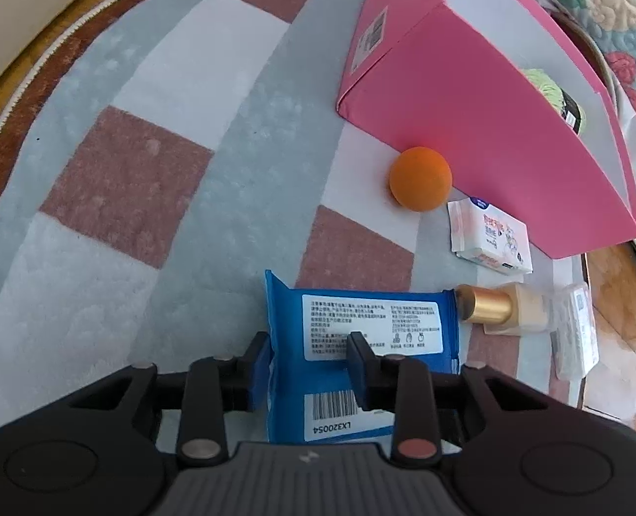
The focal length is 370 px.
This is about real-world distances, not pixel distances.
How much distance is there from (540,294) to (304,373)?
0.200 meters

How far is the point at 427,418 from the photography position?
7.0 cm

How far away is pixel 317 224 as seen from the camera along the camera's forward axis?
7.87 inches

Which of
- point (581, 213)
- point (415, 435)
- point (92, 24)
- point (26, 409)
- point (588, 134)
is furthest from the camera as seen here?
point (588, 134)

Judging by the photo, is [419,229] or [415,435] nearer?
[415,435]

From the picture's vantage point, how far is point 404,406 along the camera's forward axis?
0.076 metres

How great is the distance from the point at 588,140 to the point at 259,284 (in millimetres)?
397

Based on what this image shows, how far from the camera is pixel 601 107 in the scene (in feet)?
1.009

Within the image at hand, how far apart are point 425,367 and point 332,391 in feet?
0.196

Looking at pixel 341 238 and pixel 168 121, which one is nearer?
pixel 168 121

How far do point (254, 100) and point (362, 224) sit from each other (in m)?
0.098

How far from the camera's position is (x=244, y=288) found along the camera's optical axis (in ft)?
0.560

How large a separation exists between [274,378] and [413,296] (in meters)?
0.089

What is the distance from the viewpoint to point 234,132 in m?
0.190

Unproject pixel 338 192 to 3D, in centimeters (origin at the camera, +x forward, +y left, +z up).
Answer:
(21.3, -1.2, 3.9)

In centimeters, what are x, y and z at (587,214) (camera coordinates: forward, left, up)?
(24.3, -22.2, 3.6)

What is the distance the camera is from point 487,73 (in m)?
0.164

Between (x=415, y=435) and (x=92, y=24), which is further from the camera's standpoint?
(x=92, y=24)

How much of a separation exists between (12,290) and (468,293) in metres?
0.243

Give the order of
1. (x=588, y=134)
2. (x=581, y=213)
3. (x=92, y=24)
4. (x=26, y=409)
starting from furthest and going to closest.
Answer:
(x=588, y=134) → (x=581, y=213) → (x=92, y=24) → (x=26, y=409)

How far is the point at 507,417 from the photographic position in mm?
67

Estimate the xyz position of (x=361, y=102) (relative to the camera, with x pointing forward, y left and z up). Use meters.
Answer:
(0.214, -0.027, 0.096)

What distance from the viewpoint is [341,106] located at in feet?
0.732
